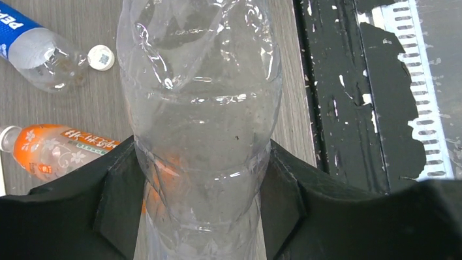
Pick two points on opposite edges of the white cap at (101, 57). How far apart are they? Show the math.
Physical span ≈ 3.2 cm
Edges: (101, 45), (101, 70)
Span in the image = 70 - 45 = 25 px
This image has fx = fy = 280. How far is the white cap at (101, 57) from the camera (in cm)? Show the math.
Distance from the camera = focal length * physical span / span in the image = 280 * 3.2 / 25 = 35.8 cm
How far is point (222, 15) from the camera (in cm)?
7.5
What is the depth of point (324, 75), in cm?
32.5
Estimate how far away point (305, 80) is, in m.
0.332
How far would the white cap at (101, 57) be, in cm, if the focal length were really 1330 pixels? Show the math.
Distance from the camera = focal length * physical span / span in the image = 1330 * 3.2 / 25 = 170.2 cm
